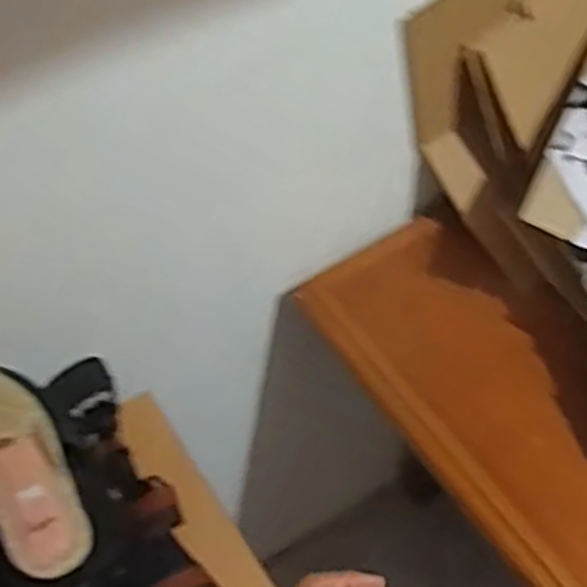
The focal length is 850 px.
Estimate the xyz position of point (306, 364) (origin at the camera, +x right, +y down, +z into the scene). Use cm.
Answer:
(2.0, 10.5, 124.6)

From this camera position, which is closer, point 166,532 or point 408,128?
point 166,532

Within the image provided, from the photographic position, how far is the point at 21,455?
746mm

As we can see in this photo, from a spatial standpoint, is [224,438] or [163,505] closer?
[163,505]

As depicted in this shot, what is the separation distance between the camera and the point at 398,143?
1034 mm

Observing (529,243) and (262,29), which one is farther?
(529,243)

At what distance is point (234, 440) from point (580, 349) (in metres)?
0.53

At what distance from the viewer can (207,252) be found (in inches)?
41.15

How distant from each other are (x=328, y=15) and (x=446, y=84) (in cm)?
18.5

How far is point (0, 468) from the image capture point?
0.75 m

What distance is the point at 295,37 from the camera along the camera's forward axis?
885 mm

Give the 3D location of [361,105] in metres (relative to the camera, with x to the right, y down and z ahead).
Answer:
(0.078, -0.204, 0.978)

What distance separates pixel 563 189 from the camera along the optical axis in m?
0.89

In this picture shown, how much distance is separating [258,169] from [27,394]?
36.1cm

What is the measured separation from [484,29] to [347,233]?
11.31 inches

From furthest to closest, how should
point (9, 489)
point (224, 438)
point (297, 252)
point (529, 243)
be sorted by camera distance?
point (224, 438) → point (297, 252) → point (529, 243) → point (9, 489)

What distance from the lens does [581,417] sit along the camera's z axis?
989 millimetres

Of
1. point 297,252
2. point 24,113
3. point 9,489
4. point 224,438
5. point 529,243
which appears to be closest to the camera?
point 9,489

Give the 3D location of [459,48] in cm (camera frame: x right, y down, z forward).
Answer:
(18.7, -26.8, 98.0)

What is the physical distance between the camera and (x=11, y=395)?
773 mm

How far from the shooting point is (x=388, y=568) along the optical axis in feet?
4.95

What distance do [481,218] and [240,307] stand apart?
1.070 feet

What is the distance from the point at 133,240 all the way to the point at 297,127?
8.64 inches
